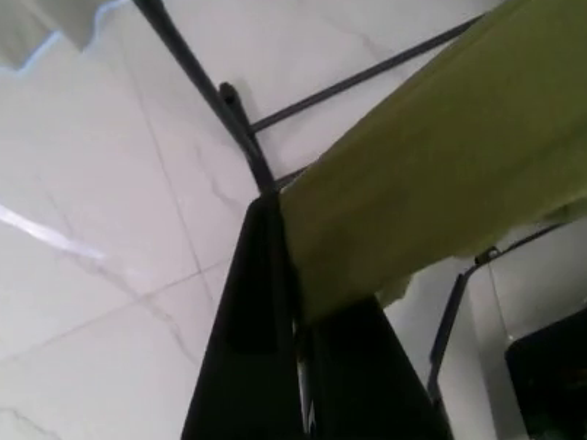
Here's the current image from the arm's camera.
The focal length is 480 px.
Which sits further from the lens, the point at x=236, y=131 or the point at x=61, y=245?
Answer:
point at x=61, y=245
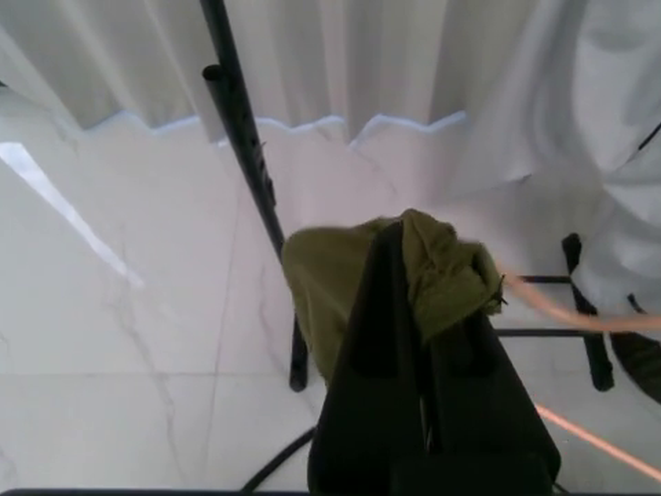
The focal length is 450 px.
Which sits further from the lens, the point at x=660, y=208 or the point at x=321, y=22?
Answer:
point at x=321, y=22
